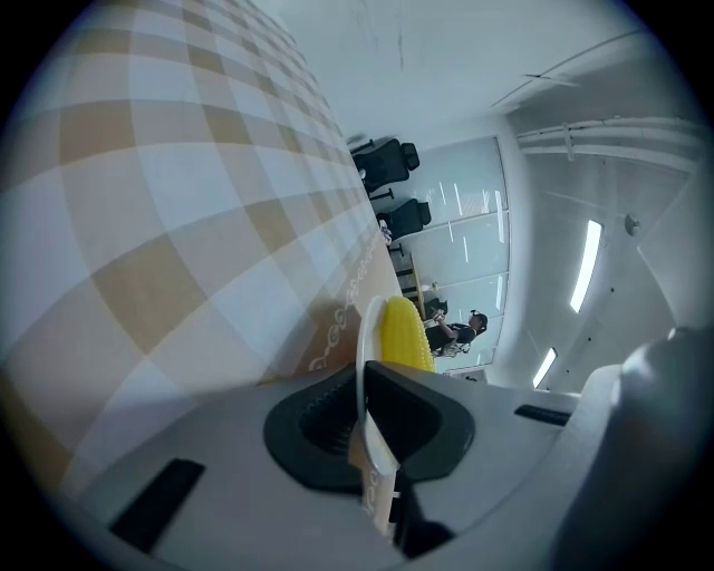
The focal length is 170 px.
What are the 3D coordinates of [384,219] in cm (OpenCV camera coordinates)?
(30.6, -78.3, 208.2)

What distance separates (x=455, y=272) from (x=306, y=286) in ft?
9.794

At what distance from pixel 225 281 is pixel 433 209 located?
2609mm

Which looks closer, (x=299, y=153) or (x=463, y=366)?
(x=299, y=153)

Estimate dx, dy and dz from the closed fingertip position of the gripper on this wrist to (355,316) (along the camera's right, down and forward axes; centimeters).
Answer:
(-1.3, -1.5, 6.5)

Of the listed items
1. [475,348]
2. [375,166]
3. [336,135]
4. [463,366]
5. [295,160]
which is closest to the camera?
[295,160]

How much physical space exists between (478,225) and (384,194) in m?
1.553

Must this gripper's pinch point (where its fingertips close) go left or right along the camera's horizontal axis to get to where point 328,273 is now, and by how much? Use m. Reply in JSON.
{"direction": "left", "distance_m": 0.036}

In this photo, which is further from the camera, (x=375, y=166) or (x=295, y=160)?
(x=375, y=166)

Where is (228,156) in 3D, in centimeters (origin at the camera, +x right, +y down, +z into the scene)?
(-7.5, -7.0, 6.8)

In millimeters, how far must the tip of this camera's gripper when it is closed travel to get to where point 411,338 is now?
57

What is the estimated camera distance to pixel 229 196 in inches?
2.72

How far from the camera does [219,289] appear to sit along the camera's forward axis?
60 millimetres

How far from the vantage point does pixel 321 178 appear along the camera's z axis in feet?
0.563

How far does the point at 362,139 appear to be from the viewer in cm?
148.4

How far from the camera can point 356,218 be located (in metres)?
0.254

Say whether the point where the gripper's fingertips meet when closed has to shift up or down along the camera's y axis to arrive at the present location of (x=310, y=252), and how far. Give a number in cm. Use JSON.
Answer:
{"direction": "up", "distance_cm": 7.5}

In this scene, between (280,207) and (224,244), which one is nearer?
(224,244)

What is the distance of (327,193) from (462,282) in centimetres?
308.9

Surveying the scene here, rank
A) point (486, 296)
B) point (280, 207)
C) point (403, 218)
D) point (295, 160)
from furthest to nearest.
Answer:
point (486, 296)
point (403, 218)
point (295, 160)
point (280, 207)

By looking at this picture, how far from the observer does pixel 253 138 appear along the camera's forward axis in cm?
8.5

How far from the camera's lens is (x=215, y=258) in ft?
0.198

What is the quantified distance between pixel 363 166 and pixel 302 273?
6.884 ft

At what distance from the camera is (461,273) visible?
8.534 feet

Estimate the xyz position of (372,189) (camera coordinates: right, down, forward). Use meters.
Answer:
(0.143, -1.127, 1.935)

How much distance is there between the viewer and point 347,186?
0.248 meters

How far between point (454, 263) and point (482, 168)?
1.487 meters
